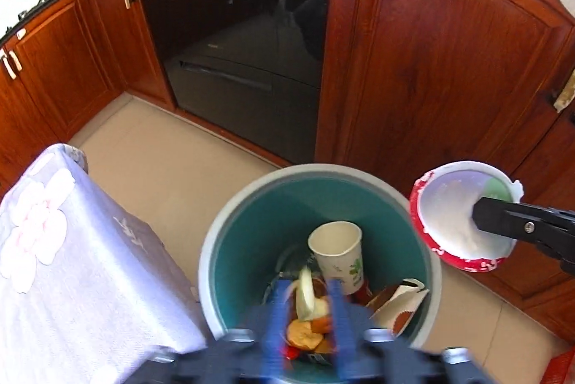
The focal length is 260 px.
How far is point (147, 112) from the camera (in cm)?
96.9
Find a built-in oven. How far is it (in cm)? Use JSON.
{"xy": [236, 19], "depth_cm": 38.6}
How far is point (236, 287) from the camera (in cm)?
29.9
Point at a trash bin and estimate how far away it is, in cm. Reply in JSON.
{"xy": [274, 215], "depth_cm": 31.3}
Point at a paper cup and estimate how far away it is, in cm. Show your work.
Location: (333, 242)
Edges: (316, 259), (361, 257)
Apparent span = √((361 - 316)² + (259 - 257)²) = 45 px
True span ≈ 5.7 cm
Depth = focal length × true span / apparent span = 260 × 5.7 / 45 = 32.9 cm
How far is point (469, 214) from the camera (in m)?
0.121
